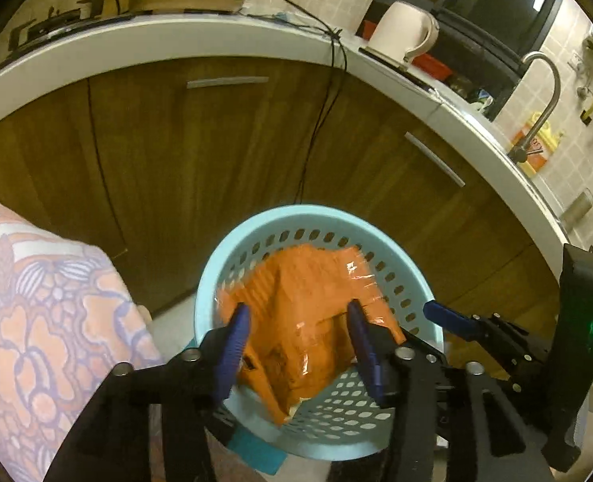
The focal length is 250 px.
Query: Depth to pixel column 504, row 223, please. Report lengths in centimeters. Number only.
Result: 32.1
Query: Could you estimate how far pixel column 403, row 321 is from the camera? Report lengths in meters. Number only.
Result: 0.292
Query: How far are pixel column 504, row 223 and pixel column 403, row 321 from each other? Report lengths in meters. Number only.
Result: 0.271
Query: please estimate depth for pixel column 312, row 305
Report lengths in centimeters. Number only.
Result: 12.8
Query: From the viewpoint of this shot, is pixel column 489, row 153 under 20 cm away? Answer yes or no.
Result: No.
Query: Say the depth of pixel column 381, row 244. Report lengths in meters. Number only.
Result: 0.301
